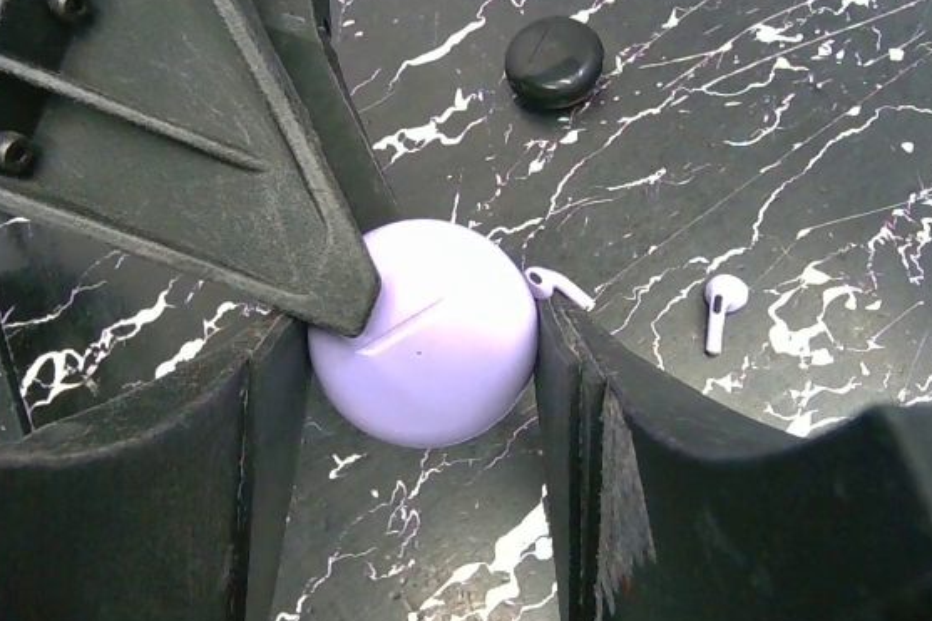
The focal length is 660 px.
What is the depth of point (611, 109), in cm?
32.5
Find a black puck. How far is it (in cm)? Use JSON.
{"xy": [556, 54], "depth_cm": 31.9}
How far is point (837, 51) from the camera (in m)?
0.309
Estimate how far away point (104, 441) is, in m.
0.067
